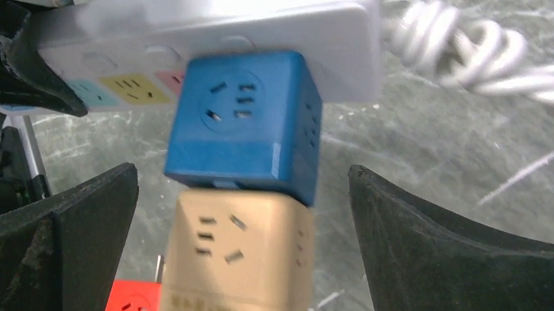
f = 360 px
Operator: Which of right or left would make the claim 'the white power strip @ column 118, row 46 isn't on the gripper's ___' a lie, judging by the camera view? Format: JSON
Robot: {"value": "left"}
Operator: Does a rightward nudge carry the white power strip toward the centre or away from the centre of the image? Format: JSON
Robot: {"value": "toward the centre"}
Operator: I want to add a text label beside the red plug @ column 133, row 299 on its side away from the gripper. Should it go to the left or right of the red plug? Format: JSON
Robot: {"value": "left"}
